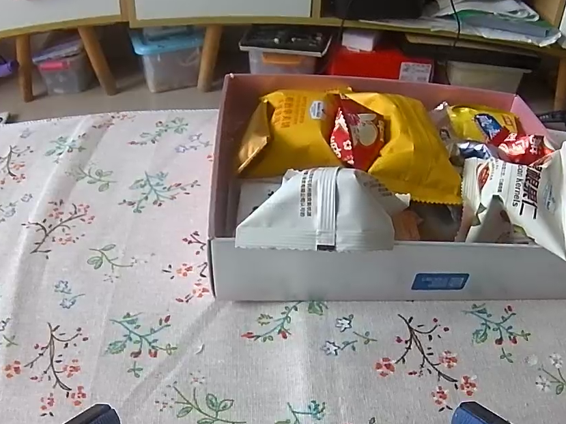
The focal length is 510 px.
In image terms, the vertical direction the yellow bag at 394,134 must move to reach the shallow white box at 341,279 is down.
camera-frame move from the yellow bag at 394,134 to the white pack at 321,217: 51 mm left, 63 mm down and 64 mm back
